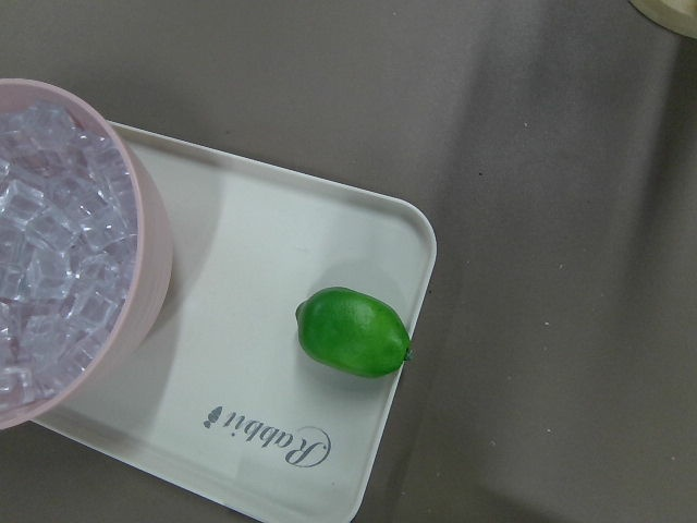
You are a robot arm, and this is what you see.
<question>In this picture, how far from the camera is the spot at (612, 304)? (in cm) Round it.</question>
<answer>31 centimeters.</answer>
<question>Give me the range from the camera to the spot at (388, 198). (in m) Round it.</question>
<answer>0.34 meters.</answer>
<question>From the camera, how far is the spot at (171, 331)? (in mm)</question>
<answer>358 millimeters.</answer>
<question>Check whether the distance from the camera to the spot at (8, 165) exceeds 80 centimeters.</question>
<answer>No.</answer>
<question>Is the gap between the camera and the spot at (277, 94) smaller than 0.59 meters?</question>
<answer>Yes.</answer>
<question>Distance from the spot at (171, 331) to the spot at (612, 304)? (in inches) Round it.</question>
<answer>12 inches.</answer>
